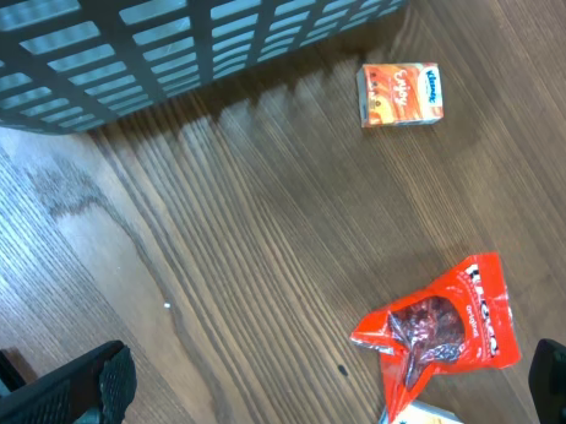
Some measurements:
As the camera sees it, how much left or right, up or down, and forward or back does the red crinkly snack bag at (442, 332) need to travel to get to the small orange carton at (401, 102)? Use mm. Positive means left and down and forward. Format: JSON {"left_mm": 34, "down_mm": -204, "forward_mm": 11}
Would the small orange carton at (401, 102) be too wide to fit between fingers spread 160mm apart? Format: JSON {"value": false}
